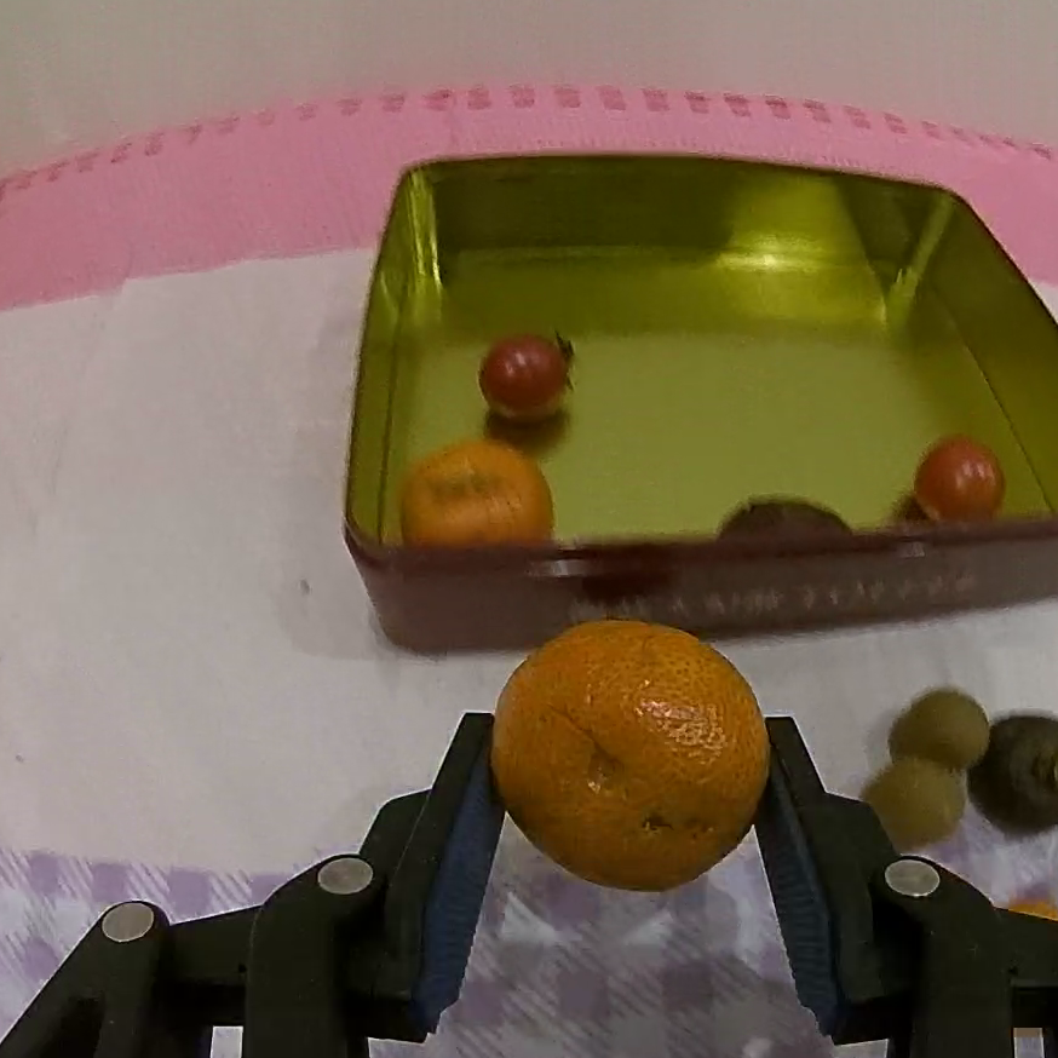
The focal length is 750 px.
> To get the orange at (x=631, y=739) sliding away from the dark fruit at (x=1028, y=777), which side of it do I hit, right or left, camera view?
right
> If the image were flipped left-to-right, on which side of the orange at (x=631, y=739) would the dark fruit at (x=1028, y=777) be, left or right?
left
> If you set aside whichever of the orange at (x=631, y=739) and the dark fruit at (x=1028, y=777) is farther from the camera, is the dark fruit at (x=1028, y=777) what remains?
no
